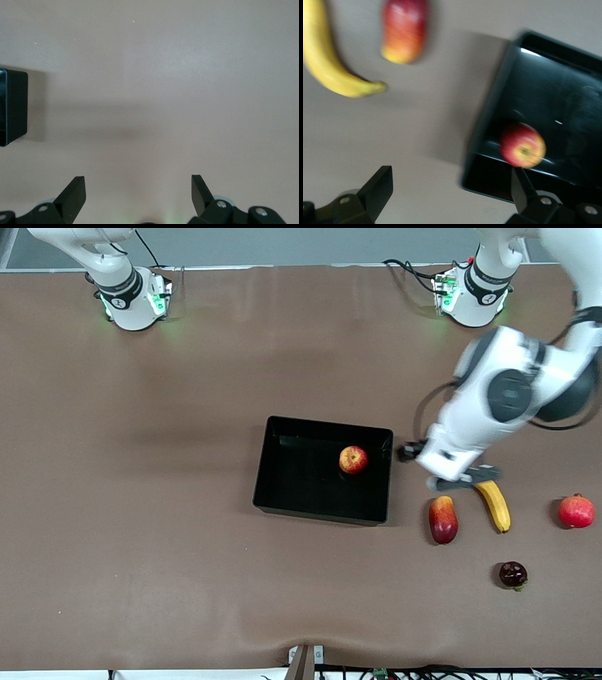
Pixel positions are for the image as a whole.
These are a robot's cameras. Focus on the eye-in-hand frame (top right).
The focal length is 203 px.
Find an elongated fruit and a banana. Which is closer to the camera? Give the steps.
Elongated fruit: at (404, 28), depth: about 28.1 cm
Banana: at (322, 51), depth: about 31.5 cm
Comparison: 28.1 < 31.5
Answer: elongated fruit
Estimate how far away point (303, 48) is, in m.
0.307
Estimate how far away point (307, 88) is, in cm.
36.1
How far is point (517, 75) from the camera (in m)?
0.352
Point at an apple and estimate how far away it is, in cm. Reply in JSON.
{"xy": [522, 144], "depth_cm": 32.6}
